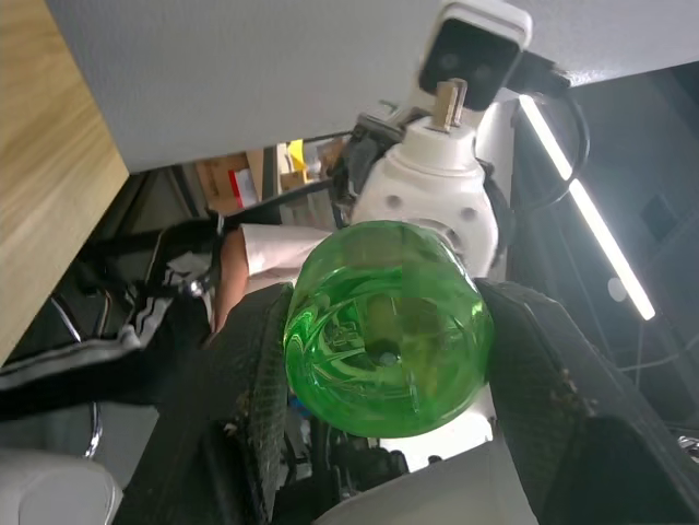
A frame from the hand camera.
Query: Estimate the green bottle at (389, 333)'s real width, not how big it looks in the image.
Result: Best guess: 40mm.
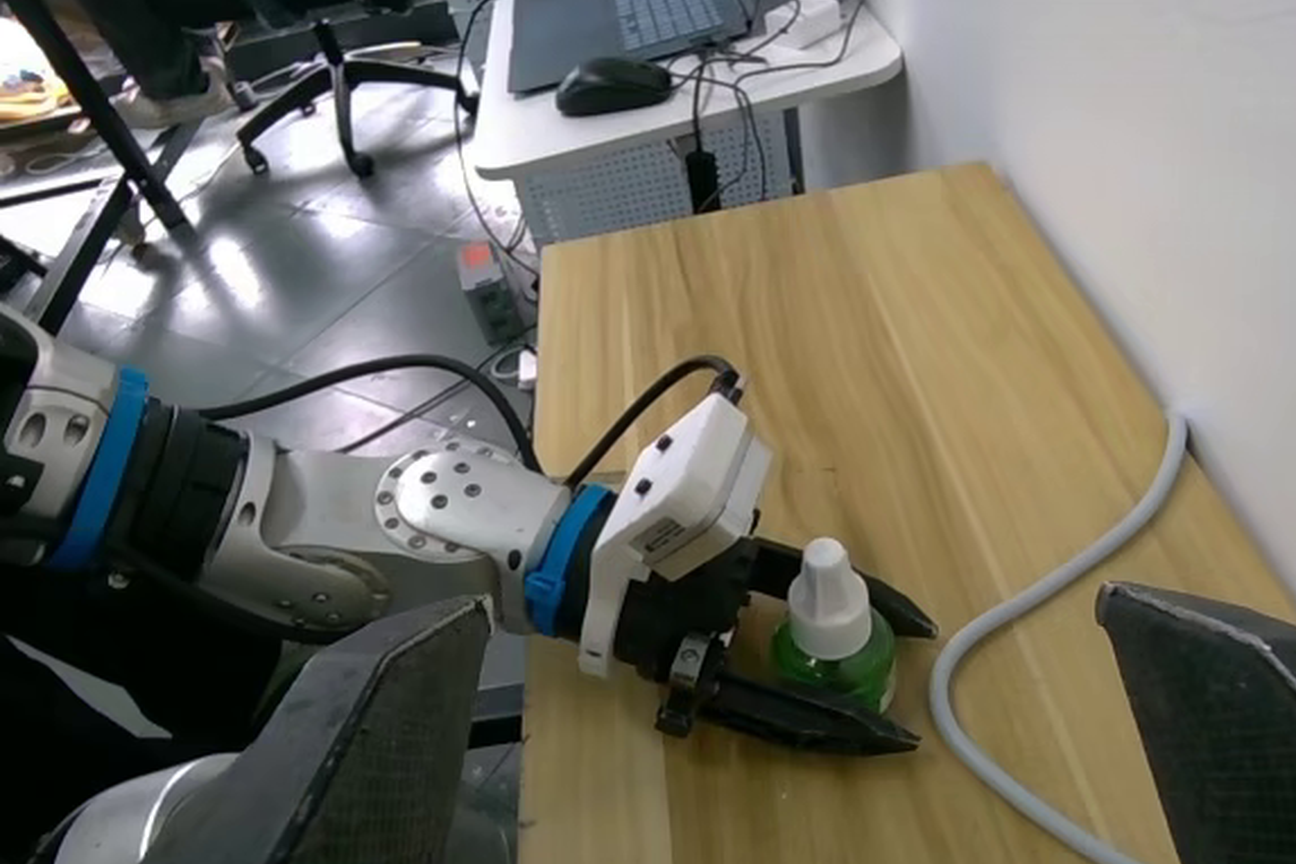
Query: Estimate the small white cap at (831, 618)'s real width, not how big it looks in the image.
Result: Best guess: 28mm.
